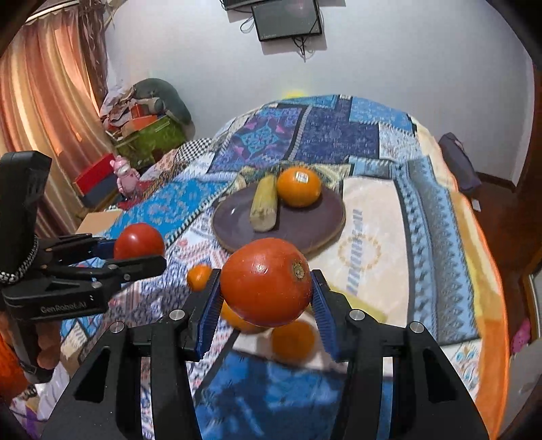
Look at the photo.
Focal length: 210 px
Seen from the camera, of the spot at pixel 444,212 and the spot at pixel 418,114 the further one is the spot at pixel 418,114.
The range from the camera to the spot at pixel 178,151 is 39.2 inches.
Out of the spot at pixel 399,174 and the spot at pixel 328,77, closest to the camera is the spot at pixel 399,174.
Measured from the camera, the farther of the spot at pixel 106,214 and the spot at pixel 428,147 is the spot at pixel 106,214.
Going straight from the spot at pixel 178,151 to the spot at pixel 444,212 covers 44.1 inches.
